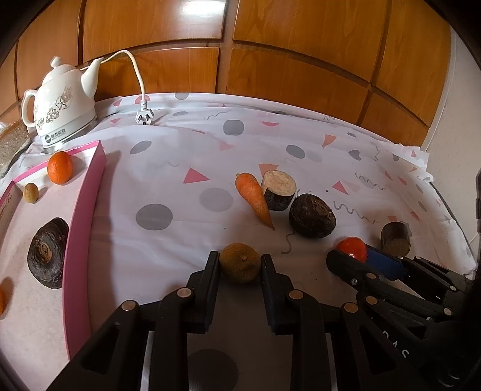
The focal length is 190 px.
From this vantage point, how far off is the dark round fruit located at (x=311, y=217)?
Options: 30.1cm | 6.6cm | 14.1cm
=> 14.1cm
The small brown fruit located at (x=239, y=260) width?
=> 2.5cm
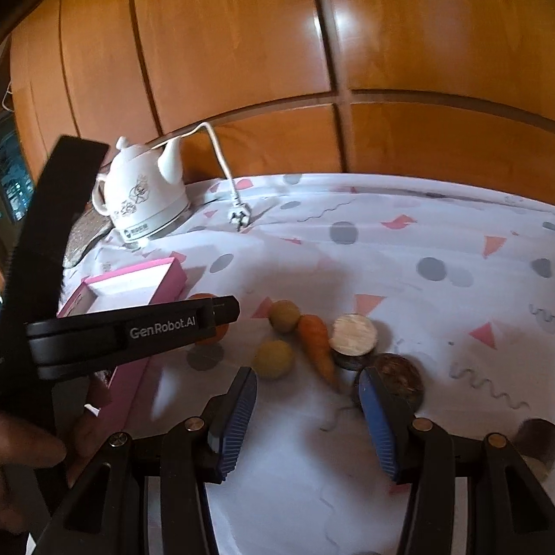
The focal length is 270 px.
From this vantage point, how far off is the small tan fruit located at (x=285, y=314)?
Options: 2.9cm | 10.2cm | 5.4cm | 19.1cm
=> 19.1cm
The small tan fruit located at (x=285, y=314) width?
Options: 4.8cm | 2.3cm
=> 2.3cm
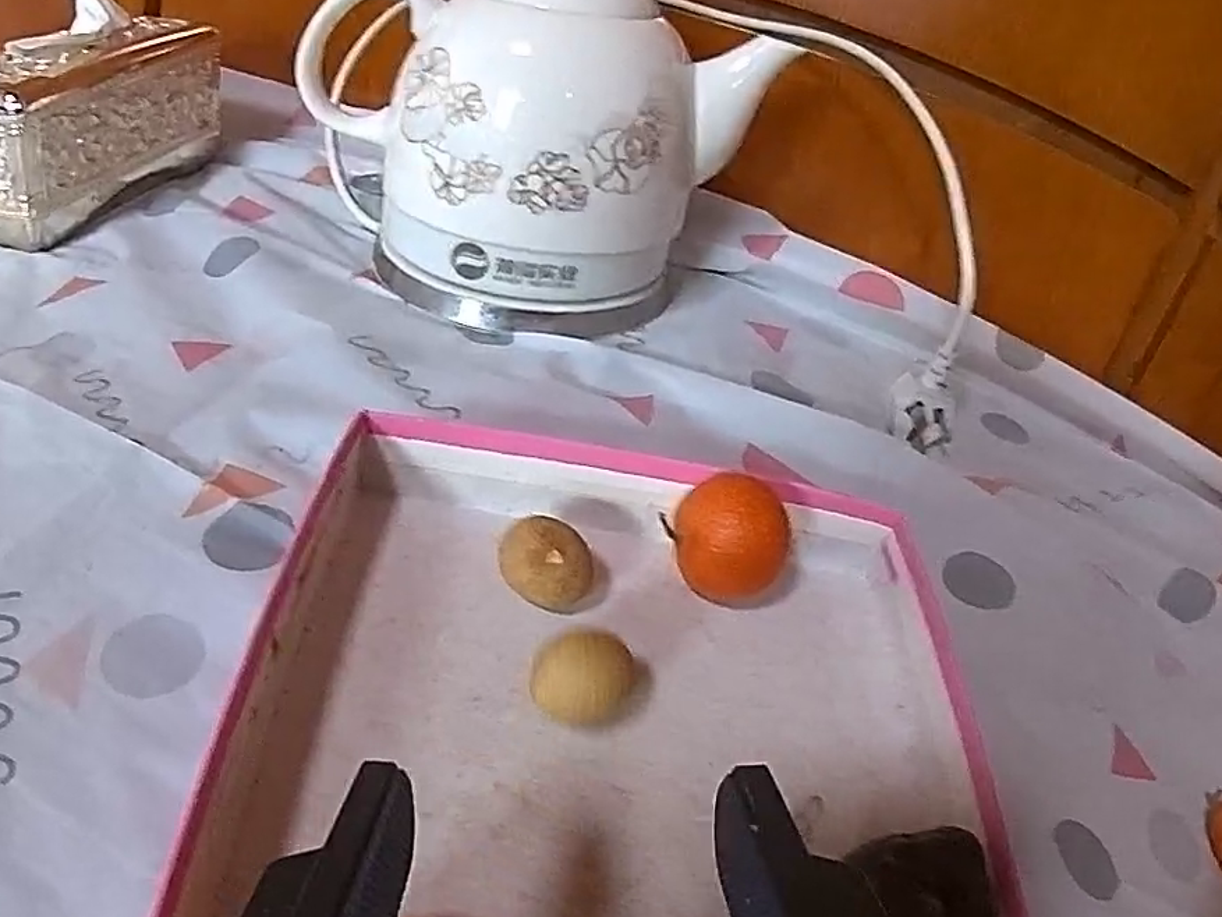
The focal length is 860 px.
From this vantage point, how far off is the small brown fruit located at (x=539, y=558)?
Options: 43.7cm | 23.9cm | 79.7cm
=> 23.9cm
